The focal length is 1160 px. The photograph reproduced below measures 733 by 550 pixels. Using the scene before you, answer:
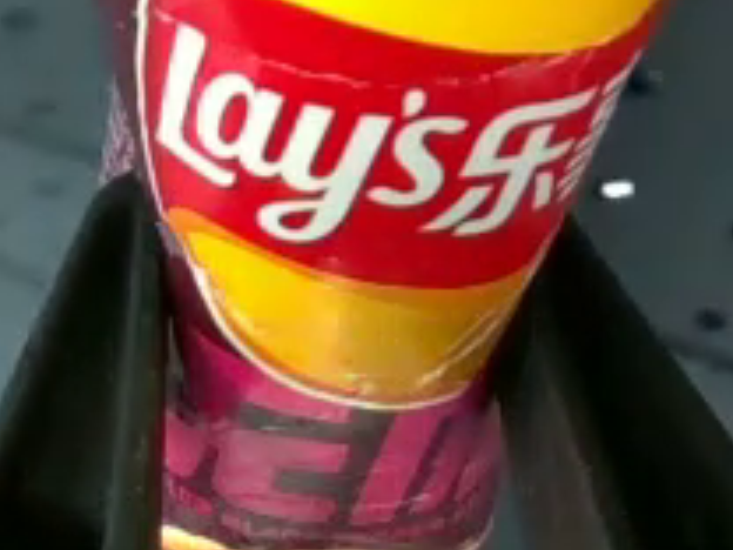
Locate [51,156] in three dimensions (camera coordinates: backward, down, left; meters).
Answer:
(-0.276, -0.029, 0.078)

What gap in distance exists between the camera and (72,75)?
249 mm

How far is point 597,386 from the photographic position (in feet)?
0.335

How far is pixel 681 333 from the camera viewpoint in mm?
233

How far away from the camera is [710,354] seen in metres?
0.235

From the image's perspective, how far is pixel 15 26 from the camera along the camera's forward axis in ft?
0.799

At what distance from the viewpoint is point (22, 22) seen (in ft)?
0.793

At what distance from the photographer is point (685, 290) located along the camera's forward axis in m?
0.224

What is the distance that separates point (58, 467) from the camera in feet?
0.284

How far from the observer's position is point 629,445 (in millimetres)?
97
